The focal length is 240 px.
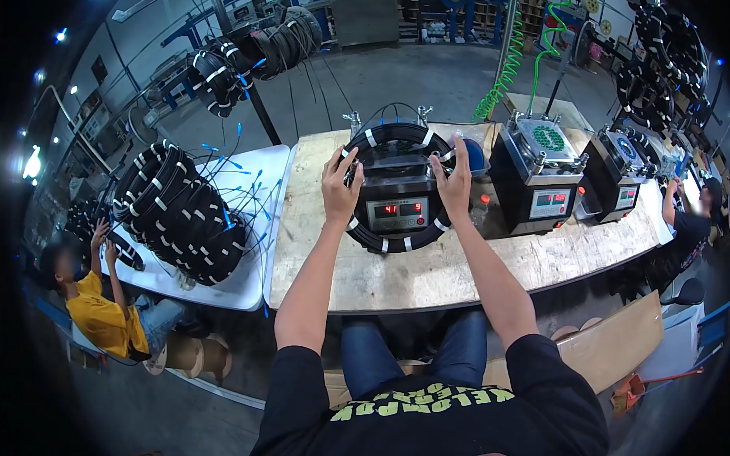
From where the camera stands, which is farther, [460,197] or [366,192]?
[366,192]

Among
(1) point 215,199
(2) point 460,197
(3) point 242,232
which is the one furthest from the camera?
(3) point 242,232

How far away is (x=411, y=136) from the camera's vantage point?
470 millimetres

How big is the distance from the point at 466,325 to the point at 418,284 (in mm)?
218

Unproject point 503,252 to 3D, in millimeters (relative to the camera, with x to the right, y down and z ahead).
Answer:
(422, 80, 641)

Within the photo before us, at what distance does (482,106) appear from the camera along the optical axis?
32.67 inches

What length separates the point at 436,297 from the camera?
24.42 inches

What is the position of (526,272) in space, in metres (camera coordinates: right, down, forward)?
(0.483, 0.145, 0.595)

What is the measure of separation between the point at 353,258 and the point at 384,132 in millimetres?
382

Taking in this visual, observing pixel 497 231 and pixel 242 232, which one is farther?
pixel 242 232

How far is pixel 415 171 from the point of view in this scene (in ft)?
1.864

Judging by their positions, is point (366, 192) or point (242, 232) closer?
point (366, 192)

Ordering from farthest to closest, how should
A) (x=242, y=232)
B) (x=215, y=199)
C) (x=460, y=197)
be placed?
1. (x=242, y=232)
2. (x=215, y=199)
3. (x=460, y=197)

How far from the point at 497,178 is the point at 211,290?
1.097 meters

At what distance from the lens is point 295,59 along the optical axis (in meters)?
0.809

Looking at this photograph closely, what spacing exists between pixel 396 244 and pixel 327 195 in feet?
0.684

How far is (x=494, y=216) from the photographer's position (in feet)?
2.298

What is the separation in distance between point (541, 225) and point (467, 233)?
409mm

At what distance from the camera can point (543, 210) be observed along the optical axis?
0.540m

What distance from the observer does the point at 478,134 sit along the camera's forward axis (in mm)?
707

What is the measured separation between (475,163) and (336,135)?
59.2 cm

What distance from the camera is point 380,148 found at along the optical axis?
1.719ft

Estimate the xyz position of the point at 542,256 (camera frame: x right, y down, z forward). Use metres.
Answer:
(0.560, 0.102, 0.604)
